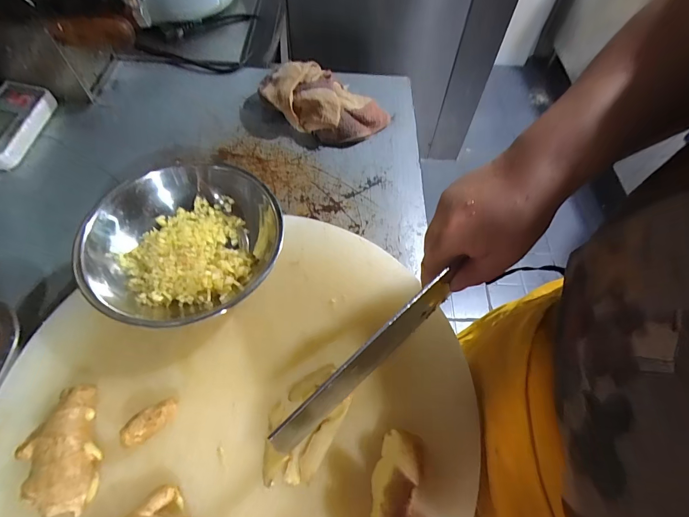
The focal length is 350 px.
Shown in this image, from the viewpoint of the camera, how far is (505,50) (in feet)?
6.581

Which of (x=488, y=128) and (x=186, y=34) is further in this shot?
(x=488, y=128)

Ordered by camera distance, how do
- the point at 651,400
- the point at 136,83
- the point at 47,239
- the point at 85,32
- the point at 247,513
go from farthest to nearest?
the point at 136,83 → the point at 85,32 → the point at 47,239 → the point at 247,513 → the point at 651,400

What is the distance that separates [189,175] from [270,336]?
0.199 m

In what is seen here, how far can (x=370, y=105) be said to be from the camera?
580mm

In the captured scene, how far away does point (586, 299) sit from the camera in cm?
20.5

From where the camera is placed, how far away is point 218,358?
1.088ft

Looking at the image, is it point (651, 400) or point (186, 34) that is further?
point (186, 34)

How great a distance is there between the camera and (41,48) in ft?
1.698

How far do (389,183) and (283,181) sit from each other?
156 mm

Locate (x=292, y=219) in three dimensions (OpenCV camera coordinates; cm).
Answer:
(-6.2, -4.6, 42.1)

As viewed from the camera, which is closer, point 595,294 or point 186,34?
point 595,294

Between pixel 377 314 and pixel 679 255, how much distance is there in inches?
9.45

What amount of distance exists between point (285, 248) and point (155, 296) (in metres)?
0.137

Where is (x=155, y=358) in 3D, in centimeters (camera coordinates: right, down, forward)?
(-17.9, 9.6, 33.5)

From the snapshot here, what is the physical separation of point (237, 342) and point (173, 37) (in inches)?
24.14

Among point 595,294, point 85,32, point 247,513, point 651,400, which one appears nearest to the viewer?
point 651,400

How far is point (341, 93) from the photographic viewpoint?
0.561 metres

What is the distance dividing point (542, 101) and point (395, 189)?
1901 mm

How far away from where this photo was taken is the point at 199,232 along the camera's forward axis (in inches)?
15.49

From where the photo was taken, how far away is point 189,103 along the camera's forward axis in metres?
0.598

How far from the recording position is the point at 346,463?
0.291 metres

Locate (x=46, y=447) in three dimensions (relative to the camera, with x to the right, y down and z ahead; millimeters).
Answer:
(-223, 142, 264)
